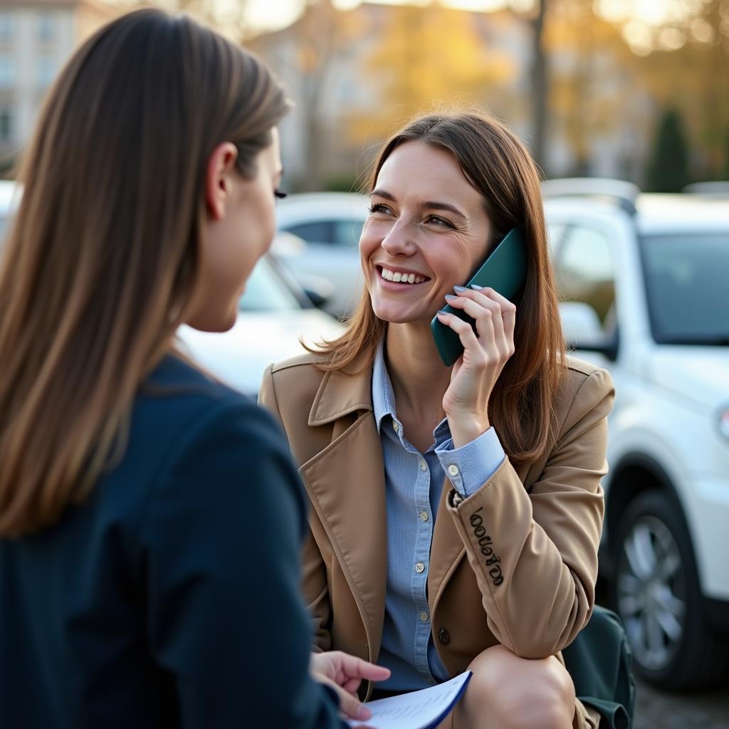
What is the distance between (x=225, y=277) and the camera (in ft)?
5.17

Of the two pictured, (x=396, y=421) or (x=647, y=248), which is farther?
(x=647, y=248)

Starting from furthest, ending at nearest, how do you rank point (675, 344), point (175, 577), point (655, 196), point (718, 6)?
point (718, 6), point (655, 196), point (675, 344), point (175, 577)

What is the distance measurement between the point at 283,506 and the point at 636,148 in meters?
62.5

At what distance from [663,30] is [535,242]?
109 feet

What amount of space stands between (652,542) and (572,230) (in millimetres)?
1991

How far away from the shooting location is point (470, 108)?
10.7 ft

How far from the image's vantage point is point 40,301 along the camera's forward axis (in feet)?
4.81

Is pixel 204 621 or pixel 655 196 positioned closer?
pixel 204 621

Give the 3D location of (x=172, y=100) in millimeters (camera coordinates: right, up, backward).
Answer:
(-250, 344, -1478)

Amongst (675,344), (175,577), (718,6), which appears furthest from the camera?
(718,6)

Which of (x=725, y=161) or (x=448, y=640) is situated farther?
(x=725, y=161)

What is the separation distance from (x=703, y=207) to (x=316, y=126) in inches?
1406

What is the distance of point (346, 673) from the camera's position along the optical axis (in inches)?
89.5

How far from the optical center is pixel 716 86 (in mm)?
34719

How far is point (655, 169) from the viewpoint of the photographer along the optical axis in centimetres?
3944

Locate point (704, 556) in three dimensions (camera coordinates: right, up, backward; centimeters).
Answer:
(132, -75, -441)

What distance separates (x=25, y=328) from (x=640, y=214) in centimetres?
483

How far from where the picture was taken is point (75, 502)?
4.60 feet

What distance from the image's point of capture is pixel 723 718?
452 centimetres

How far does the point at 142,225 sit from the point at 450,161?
5.39 ft

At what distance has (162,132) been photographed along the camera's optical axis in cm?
146

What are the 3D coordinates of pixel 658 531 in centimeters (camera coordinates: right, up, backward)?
(124, -71, -480)
